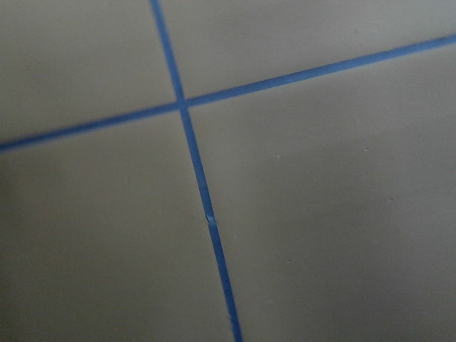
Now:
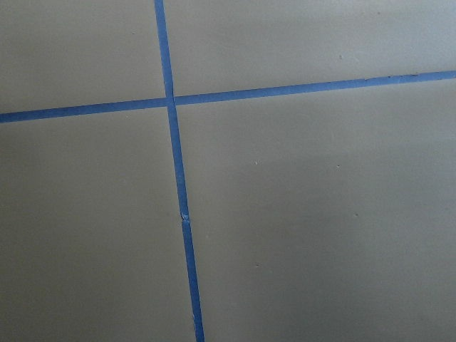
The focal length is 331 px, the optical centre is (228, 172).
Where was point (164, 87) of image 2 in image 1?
[174, 91]
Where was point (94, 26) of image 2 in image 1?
[95, 37]
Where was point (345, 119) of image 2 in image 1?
[369, 98]
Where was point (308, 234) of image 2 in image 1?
[340, 223]
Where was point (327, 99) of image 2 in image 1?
[346, 79]
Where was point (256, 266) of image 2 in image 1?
[289, 261]
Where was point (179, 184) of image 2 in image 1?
[201, 188]
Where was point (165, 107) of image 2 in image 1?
[177, 112]
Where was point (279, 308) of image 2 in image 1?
[317, 301]
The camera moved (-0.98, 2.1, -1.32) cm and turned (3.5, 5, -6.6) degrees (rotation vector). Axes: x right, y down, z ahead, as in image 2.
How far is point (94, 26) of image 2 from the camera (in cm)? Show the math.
In image 1: (95, 37)
Lens distortion: small
Without the rotation = (95, 37) rotated by (-3.5, -5, 6.6) degrees = (80, 39)
Disparity in x = 80 - 94 = -14 px
Pixels from centre = 80 - 228 = -148 px
Depth = (focal length × move right - pixels from centre × move ahead) / disparity = (331 × (-0.98) - (-148) × (-1.32)) / (-14) = (-324.38 - 195.36) / (-14) = -519.74 / (-14) = 37.1 cm
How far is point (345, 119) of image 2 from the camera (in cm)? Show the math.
In image 1: (369, 98)
Lens distortion: small
Without the rotation = (369, 98) rotated by (-3.5, -5, 6.6) degrees = (341, 135)
Disparity in y = 135 - 119 = 16 px
Pixels from centre = 135 - 172 = -37 px
Depth = (focal length × move down - pixels from centre × move ahead) / disparity = (331 × 2.1 - (-37) × (-1.32)) / 16 = (695.1 - 48.84) / 16 = 646.26 / 16 = 40.4 cm
